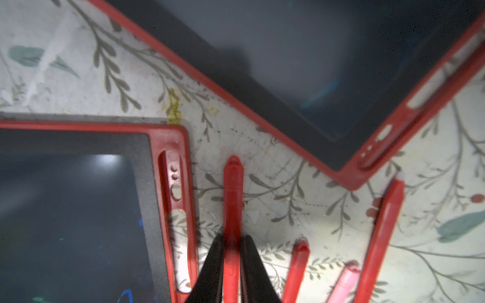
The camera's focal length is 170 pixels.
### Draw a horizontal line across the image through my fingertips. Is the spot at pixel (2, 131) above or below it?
Above.

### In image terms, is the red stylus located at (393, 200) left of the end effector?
No.

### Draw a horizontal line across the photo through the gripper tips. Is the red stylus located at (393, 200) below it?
No.

